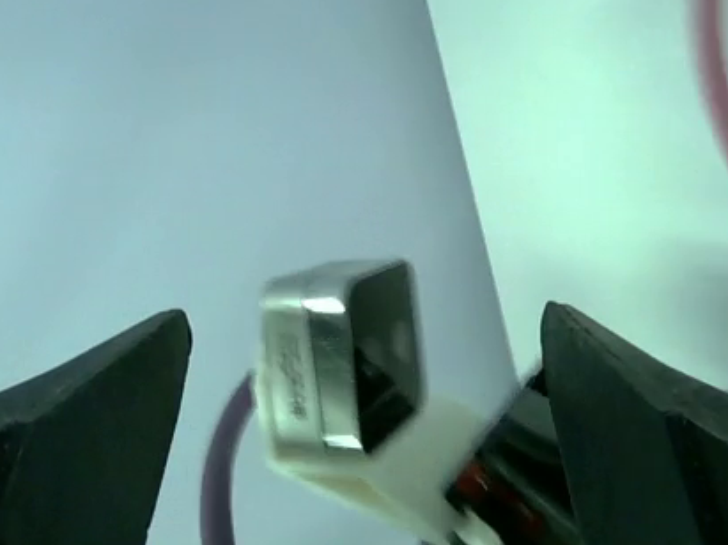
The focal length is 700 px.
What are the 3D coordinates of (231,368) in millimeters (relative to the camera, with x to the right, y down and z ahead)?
(-114, 83, 616)

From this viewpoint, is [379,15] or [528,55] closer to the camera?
[528,55]

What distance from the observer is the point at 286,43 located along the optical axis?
57.8cm

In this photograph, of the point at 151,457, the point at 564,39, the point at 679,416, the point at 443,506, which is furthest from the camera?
the point at 564,39

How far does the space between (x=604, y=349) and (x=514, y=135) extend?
32.8 centimetres

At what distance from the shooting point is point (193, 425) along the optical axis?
2.032 feet

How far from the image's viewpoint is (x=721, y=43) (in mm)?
215

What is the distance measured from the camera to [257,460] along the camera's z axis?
631mm

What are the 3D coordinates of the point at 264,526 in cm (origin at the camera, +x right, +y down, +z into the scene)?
(-8.8, 22.6, 64.2)

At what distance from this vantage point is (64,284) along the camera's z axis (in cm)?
58.8

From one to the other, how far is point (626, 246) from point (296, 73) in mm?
353

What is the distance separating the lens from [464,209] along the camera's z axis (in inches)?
24.27

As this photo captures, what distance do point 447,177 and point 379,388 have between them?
475mm

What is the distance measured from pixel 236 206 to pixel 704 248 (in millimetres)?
413

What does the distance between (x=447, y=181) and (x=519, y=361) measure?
0.170 metres

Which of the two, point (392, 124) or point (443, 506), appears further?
point (392, 124)

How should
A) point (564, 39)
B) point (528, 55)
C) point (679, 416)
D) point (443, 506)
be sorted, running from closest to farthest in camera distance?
point (679, 416)
point (443, 506)
point (564, 39)
point (528, 55)

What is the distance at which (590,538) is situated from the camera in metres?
0.116

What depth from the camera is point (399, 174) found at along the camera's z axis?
606 millimetres

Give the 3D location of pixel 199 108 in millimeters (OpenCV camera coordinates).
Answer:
(-136, -136, 578)

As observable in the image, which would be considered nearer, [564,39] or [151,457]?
[151,457]

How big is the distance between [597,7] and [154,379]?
9.53 inches

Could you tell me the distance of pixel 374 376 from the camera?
152mm
